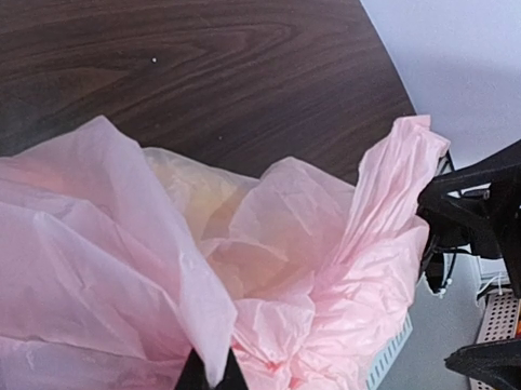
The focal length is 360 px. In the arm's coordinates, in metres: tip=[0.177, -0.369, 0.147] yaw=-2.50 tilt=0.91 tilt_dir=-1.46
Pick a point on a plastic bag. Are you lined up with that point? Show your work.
Plastic bag: at (72, 261)
Going straight down, the gripper lands at: (89, 320)
Offset right in the picture ≈ -0.033 m
Offset up in the picture ≈ 0.028 m
Picture right, in the arm's axes = (cos(yaw), sin(yaw)) = (cos(-2.50), sin(-2.50)) = (-0.801, -0.598)
Picture up, in the arm's axes = (-sin(yaw), cos(yaw)) = (0.598, -0.801)
Move = offset right × picture right + offset up × picture up = -0.033 × (-0.801, -0.598) + 0.028 × (0.598, -0.801) = (0.043, -0.003) m
Target = tip + move = (0.177, -0.369) + (0.043, -0.003) = (0.220, -0.372) m
Distance to move = √(0.043² + (-0.003)²) = 0.043 m
Lined up (within 0.02 m)? 0.043 ≥ 0.02, so no
